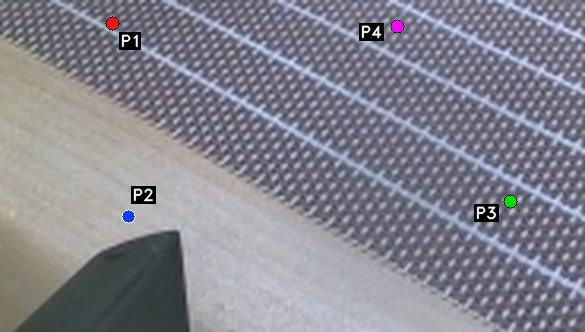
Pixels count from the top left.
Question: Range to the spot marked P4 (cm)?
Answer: About 14 cm.

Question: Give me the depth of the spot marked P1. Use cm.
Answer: About 15 cm.

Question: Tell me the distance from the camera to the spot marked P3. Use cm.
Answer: About 12 cm.

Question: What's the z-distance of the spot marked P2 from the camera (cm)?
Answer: About 12 cm.

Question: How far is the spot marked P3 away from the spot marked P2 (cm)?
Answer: About 7 cm.

